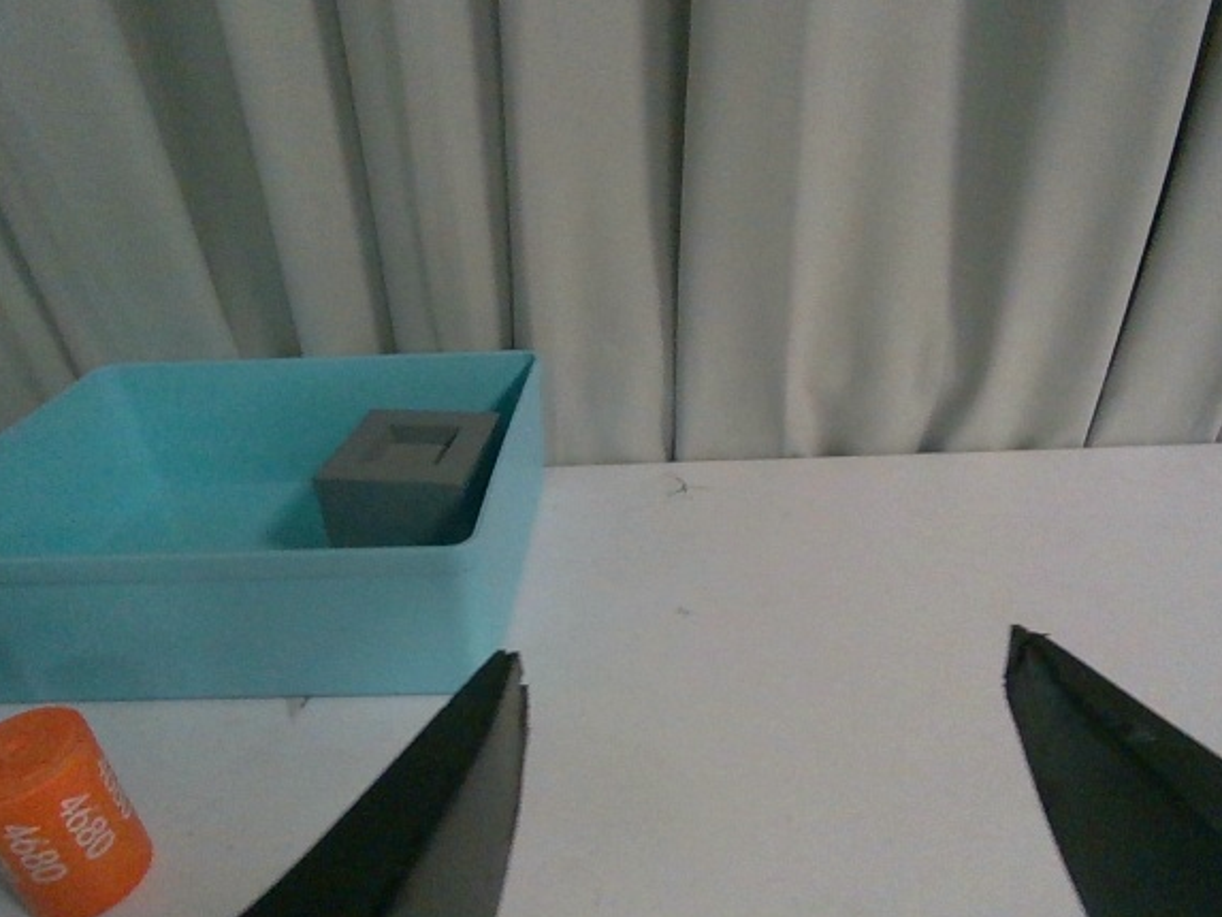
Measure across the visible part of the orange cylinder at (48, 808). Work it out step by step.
Actual size ≈ 9.0 cm
Opposite edges: (2, 724), (104, 911)
Size in the image = sqrt((104 - 2)^2 + (911 - 724)^2) = 213 px
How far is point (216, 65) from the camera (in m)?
0.507
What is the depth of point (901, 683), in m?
0.460
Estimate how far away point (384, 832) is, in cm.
7.0
